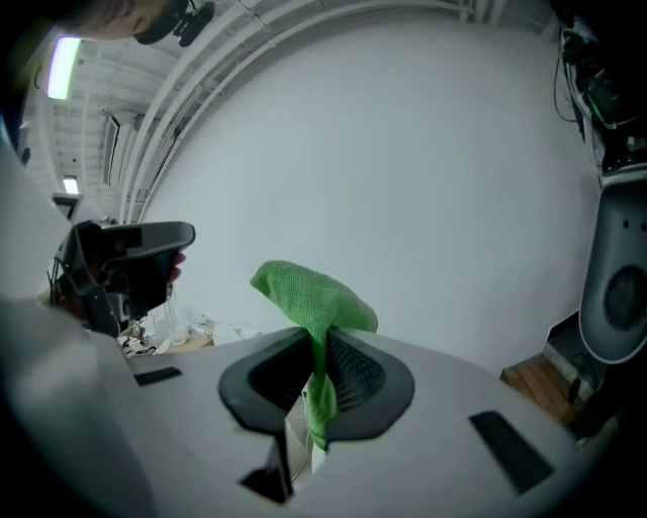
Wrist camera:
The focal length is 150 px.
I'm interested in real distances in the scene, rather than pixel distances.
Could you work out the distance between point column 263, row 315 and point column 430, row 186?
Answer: About 115.4 centimetres
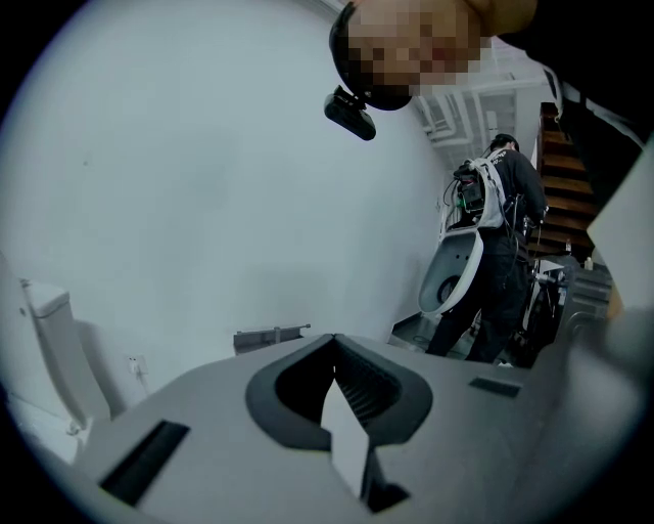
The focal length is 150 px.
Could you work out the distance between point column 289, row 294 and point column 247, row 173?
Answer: About 46.1 centimetres
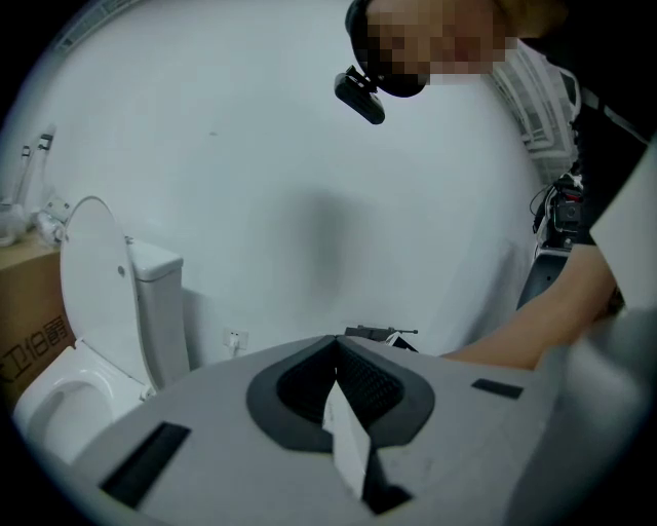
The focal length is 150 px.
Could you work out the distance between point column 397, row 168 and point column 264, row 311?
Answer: About 64.0 centimetres
